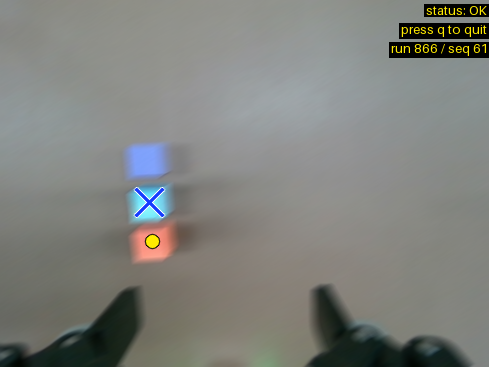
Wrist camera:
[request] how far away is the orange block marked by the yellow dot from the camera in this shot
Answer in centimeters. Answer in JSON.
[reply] {"answer_cm": 58.5}
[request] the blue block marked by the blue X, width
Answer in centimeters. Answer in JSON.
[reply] {"answer_cm": 7.5}
